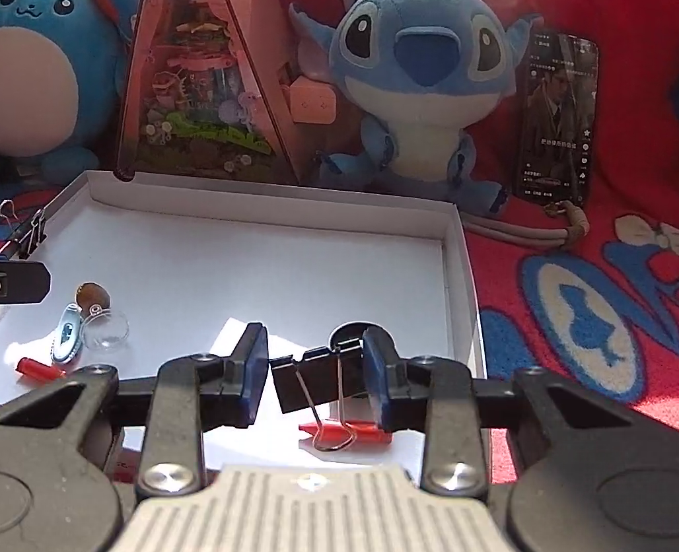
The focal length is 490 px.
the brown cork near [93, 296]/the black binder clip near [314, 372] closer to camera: the black binder clip
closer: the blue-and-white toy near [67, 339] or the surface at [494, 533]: the surface at [494, 533]
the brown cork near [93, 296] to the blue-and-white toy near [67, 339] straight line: 3 cm
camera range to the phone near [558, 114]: 41 cm
